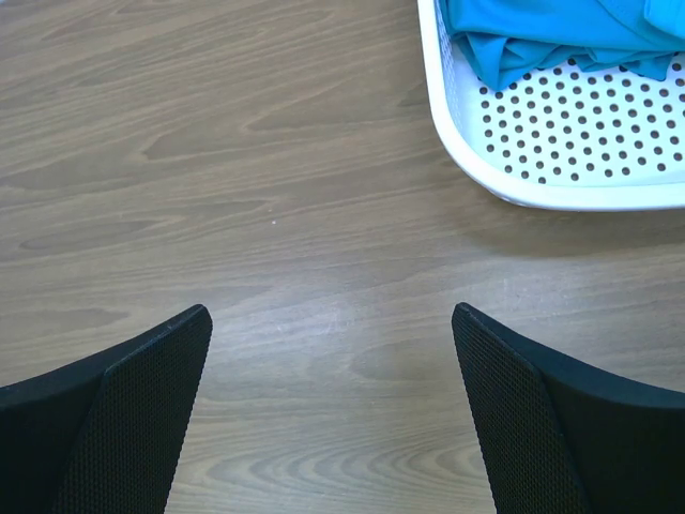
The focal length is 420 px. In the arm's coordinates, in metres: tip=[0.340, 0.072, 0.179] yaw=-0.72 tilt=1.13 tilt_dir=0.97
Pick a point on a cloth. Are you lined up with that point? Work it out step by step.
Cloth: pixel (507, 38)
Going straight down, the gripper lands at: (395, 339)
Gap right in the picture ≈ 0.093 m
Gap up in the picture ≈ 0.197 m
Picture right, in the arm's axes = (cos(yaw), sin(yaw)) = (cos(-0.72), sin(-0.72)) = (0.752, -0.659)
Picture up, in the arm's axes = (-sin(yaw), cos(yaw)) = (0.659, 0.752)
Move = gap right × picture right + gap up × picture up = 0.093 × (0.752, -0.659) + 0.197 × (0.659, 0.752) = (0.200, 0.087) m
Goal = tip + move = (0.340, 0.072) + (0.200, 0.087) = (0.540, 0.159) m
Length of the move = √(0.200² + 0.087²) = 0.218 m
Lined up (within 0.02 m)? 0.218 ≥ 0.02, so no
